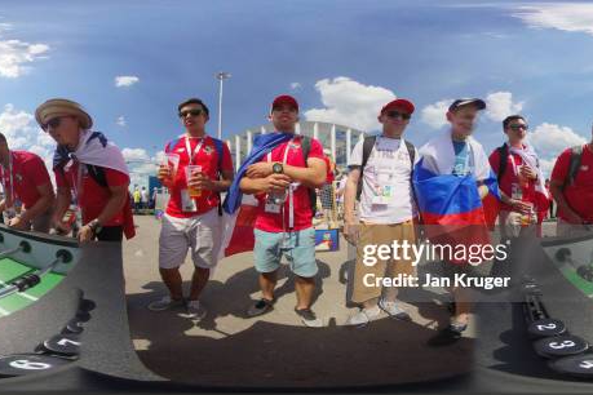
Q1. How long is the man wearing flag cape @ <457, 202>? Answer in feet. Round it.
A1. 5

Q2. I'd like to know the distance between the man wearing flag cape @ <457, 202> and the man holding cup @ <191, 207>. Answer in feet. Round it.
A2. 6

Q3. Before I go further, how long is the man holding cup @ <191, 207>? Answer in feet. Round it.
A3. 5

